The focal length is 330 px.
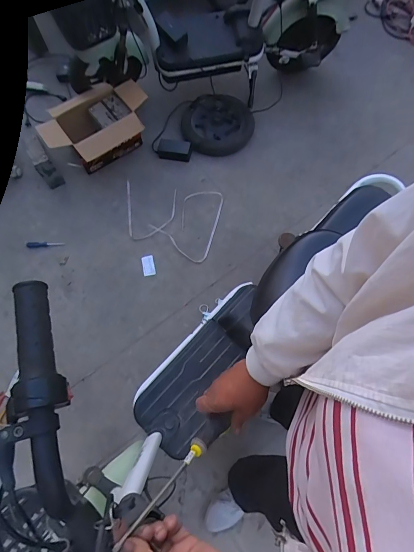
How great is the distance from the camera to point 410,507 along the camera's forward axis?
170 millimetres

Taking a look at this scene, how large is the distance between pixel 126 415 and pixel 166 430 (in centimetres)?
37.0

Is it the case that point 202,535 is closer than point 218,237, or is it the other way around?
point 202,535

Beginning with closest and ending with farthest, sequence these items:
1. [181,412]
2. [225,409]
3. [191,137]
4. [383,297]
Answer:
[383,297] → [225,409] → [181,412] → [191,137]

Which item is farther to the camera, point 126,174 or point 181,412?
point 126,174

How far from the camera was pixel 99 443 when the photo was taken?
47.54 inches

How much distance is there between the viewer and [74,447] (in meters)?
1.17

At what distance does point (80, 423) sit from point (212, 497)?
1.751ft

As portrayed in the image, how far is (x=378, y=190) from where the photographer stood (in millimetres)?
930

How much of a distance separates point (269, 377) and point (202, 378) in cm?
59.6

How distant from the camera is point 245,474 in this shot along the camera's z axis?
102.7 centimetres

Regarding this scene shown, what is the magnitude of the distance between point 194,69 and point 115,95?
0.41 metres

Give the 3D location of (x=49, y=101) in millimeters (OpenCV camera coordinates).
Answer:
(-892, -985, 1853)

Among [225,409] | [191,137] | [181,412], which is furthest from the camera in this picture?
[191,137]

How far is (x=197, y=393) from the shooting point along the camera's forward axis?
0.99m

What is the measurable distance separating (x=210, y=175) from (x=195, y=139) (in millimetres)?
210

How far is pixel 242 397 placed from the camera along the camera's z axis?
0.45 m

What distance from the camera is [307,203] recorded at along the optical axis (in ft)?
5.22

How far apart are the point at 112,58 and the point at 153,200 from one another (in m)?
0.67

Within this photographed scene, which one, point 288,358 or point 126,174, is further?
point 126,174

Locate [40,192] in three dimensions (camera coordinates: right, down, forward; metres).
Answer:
(-0.798, -0.402, 1.570)

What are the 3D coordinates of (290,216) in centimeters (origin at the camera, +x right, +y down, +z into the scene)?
(40.8, -28.7, 159.6)

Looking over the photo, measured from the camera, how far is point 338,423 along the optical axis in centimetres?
22.1
